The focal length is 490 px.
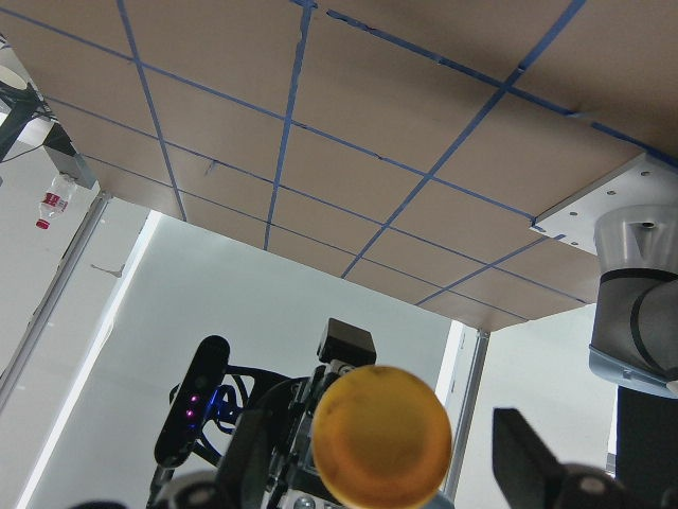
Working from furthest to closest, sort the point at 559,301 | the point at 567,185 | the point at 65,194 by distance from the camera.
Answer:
the point at 65,194 > the point at 559,301 > the point at 567,185

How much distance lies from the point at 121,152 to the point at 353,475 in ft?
3.464

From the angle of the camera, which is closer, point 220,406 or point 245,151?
point 220,406

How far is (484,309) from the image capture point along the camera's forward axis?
4.295ft

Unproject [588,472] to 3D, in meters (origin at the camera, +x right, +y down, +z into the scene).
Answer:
(0.056, 0.048, 0.110)

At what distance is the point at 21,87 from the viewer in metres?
0.971

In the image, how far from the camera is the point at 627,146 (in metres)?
0.588

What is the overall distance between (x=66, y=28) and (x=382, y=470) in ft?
2.568

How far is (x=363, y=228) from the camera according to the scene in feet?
3.449

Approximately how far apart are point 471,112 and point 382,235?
0.470 metres

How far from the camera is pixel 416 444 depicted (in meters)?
0.140

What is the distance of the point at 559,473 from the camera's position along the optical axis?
0.370 ft

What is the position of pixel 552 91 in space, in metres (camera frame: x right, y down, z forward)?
(0.234, -0.182, 0.542)

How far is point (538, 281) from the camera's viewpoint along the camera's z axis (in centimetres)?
103.5

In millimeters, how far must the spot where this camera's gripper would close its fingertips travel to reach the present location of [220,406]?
198

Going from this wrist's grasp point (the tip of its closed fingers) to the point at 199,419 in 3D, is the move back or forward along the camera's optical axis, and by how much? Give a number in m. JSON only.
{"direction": "forward", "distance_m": 0.160}

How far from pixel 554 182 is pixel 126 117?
73.2 cm

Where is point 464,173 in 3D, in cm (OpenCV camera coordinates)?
(18.8, -12.6, 74.7)

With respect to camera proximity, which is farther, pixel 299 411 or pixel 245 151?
pixel 245 151

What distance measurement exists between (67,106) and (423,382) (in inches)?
38.68

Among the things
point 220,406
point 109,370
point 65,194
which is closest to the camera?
point 220,406

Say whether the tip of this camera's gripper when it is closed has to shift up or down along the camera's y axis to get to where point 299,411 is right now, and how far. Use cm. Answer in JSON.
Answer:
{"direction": "down", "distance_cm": 2.9}

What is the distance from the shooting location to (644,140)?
56.8 centimetres

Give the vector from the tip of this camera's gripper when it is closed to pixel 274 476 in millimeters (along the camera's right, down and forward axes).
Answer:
(-47, 59, 99)

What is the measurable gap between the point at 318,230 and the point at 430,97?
573 mm

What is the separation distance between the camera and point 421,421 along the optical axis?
0.468 feet

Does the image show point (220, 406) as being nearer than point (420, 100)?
Yes
